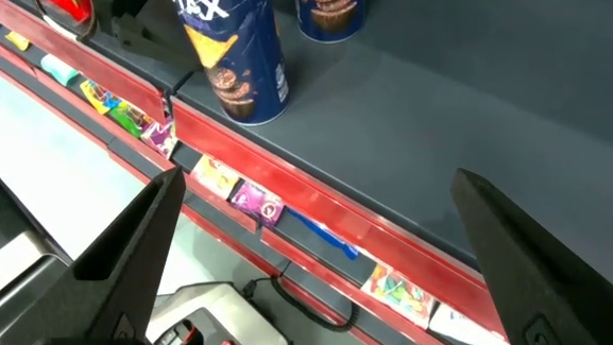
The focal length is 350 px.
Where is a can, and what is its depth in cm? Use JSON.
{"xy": [231, 26], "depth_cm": 21.1}
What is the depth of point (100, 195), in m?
1.41
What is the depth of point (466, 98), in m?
0.30
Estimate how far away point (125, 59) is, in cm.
36.9
